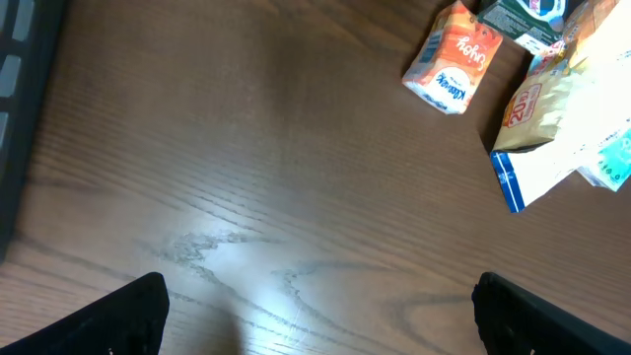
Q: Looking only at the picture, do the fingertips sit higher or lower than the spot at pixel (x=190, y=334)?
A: In the picture, the fingertips appear higher than the spot at pixel (x=190, y=334).
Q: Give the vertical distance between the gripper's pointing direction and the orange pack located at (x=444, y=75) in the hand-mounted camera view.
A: Target offset 35 millimeters up.
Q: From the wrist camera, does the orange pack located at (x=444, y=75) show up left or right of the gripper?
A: Right, judging by the image.
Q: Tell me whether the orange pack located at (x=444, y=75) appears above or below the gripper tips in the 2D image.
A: The orange pack located at (x=444, y=75) appears above the gripper tips in the 2D image.
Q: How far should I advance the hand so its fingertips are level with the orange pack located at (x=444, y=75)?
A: 186 millimeters in the pointing direction.
